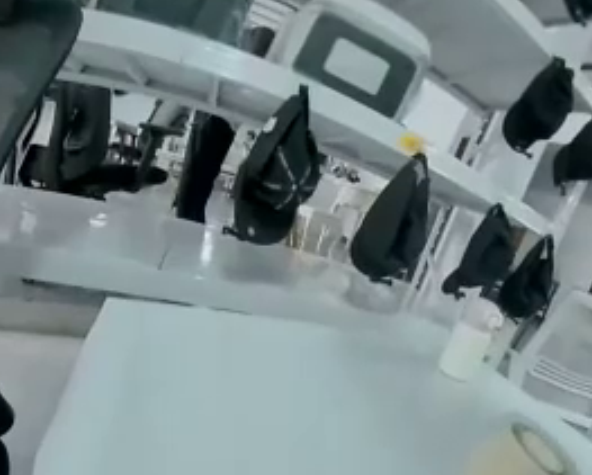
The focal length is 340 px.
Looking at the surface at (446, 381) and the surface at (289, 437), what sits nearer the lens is the surface at (289, 437).
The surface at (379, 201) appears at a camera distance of 27.1 in.
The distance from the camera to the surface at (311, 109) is 25.7 in.
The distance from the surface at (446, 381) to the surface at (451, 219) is 43.2 in.
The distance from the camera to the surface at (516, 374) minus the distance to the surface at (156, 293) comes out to 11.7 in.
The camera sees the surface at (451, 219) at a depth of 55.4 in.
